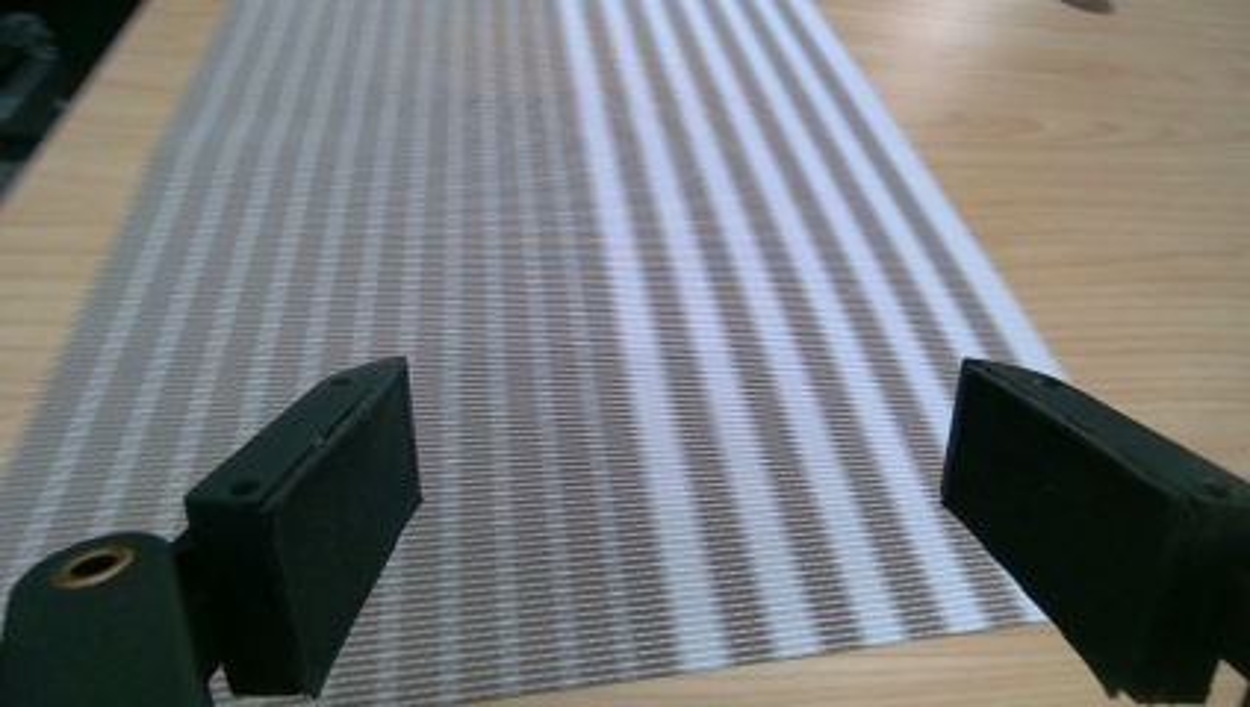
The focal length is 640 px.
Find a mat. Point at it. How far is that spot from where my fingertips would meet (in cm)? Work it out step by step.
Where the fingertips would meet: pixel (679, 396), depth ≈ 11.4 cm
Mat: pixel (564, 296), depth ≈ 20.5 cm
Ahead = object depth - fingertip depth = 20.5 - 11.4 = 9.1 cm
Right of the fingertips ≈ -2.9 cm
Down from the fingertips ≈ -2.6 cm
Total distance = √(ahead² + right² + down²) = √(9.1² + (-2.9)² + (-2.6)²) = 9.9 cm
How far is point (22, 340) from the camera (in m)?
0.169
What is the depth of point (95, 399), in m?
0.162
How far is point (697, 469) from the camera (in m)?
0.174
